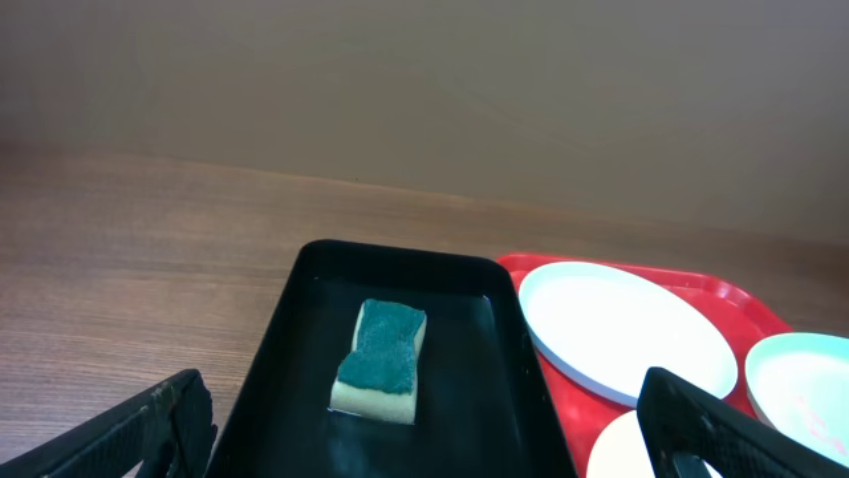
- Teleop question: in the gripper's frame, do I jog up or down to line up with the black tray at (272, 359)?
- Down.
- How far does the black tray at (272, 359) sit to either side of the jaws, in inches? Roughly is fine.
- Left 4 inches.
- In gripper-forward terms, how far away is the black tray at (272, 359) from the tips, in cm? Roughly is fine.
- Roughly 15 centimeters.
